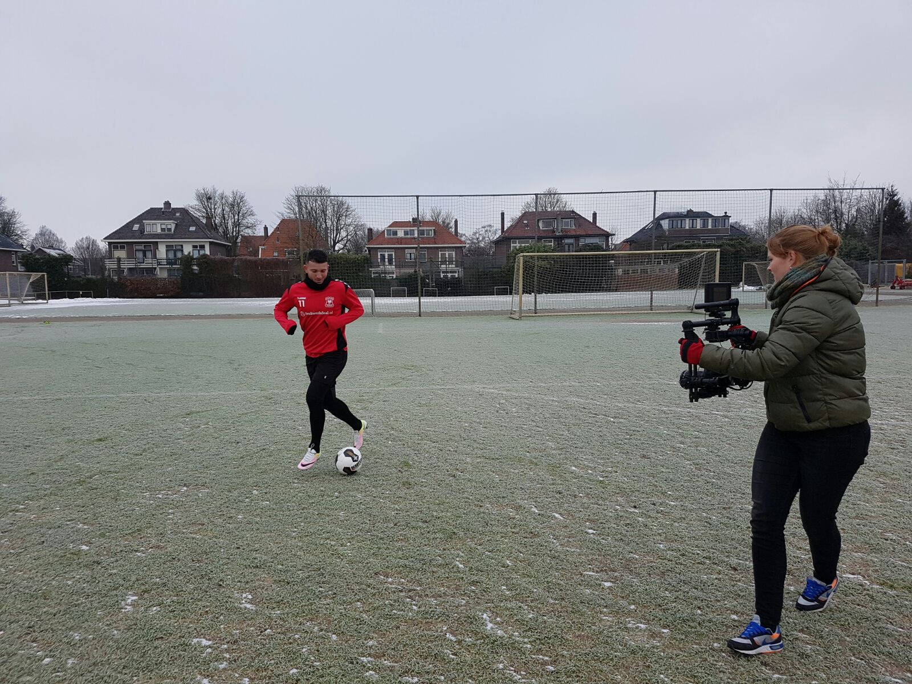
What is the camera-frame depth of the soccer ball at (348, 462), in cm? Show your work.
Opposite edges: (348, 446), (348, 475)
True size across the line of sight ~ 22.9 cm
Size in the image = 475 - 446 = 29 px
Focal length ~ 580 px
Depth = focal length * true size / size in the image = 580 * 22.9 / 29 = 458.0 cm
